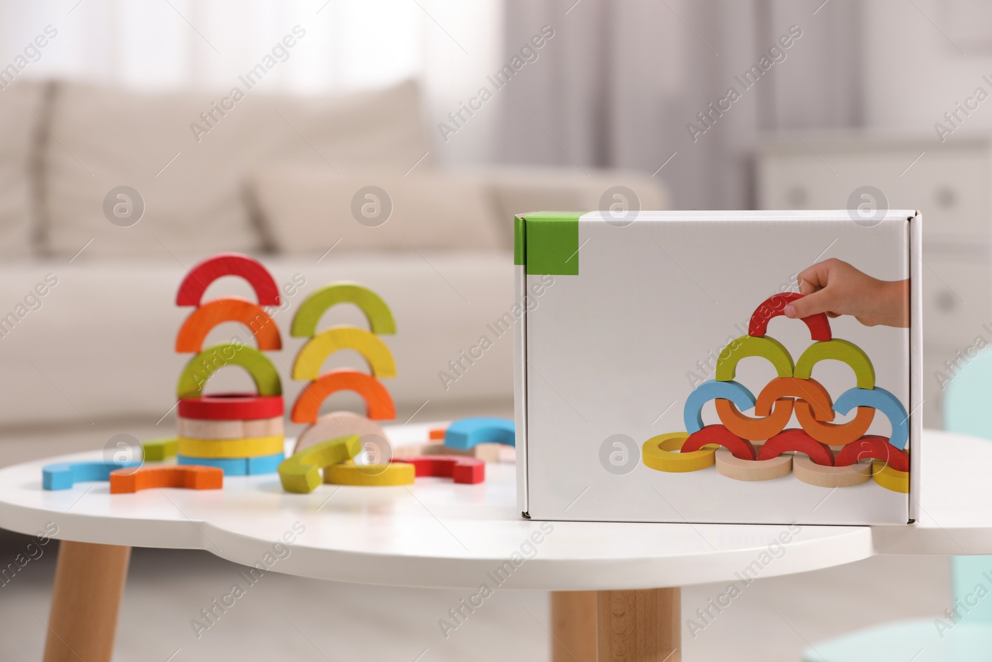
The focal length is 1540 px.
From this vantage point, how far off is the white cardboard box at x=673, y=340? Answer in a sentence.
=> The depth of the white cardboard box at x=673, y=340 is 0.957 m.
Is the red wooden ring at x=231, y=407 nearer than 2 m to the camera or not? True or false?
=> true
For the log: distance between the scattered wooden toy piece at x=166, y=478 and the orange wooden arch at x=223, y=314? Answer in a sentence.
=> In the real scene, the scattered wooden toy piece at x=166, y=478 and the orange wooden arch at x=223, y=314 are separated by 0.137 m, point to point.
